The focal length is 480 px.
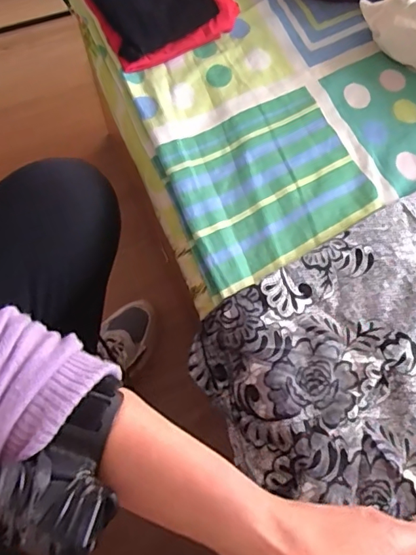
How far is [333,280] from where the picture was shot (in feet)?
1.542

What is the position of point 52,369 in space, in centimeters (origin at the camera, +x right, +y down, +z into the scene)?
(-9.7, 5.3, 33.4)

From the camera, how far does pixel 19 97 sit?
1.147 meters

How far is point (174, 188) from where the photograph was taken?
50.9 cm

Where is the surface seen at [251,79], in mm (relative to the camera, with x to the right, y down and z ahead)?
(53, -244, 559)

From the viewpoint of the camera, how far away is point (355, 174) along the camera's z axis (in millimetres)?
515

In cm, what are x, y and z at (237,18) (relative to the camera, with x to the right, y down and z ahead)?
(3.8, -34.3, 58.4)

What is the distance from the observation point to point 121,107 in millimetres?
562

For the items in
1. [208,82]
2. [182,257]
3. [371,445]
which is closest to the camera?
[371,445]

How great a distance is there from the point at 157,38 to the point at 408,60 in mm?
318

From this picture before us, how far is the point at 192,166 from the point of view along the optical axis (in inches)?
20.30

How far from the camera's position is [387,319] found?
45.1 centimetres

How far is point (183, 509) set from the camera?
32.8 centimetres

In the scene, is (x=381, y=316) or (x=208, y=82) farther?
(x=208, y=82)

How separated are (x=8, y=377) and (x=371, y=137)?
435 mm

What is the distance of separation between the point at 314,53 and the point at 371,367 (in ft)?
1.288

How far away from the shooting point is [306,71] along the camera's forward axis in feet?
1.861

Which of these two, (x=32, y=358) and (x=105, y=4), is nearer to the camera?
(x=32, y=358)

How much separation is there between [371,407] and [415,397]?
0.126 ft

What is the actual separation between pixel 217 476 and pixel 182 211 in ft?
0.829

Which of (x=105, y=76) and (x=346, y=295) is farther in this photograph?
(x=105, y=76)

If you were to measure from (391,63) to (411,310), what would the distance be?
33.3cm

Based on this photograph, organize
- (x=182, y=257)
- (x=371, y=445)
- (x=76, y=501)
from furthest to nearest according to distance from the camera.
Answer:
(x=182, y=257)
(x=371, y=445)
(x=76, y=501)
